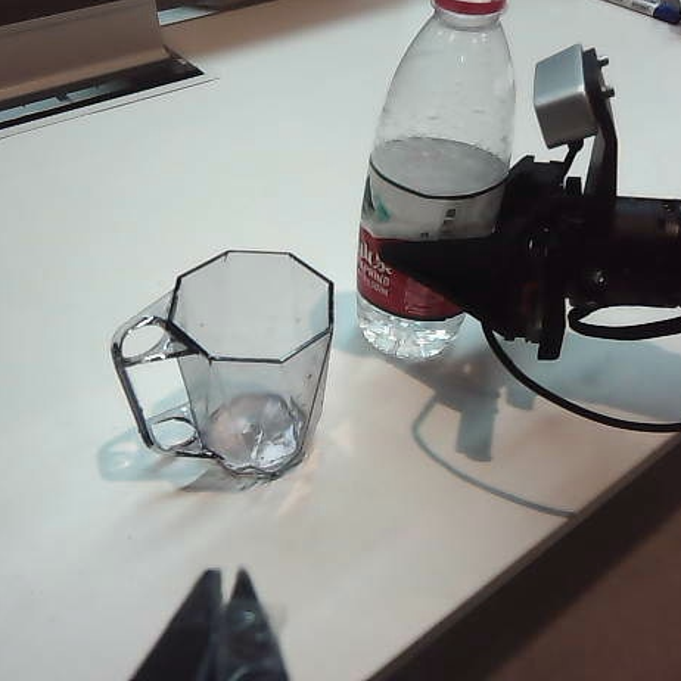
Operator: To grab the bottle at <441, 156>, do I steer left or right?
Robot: Right
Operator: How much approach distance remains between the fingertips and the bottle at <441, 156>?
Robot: 10.2 inches
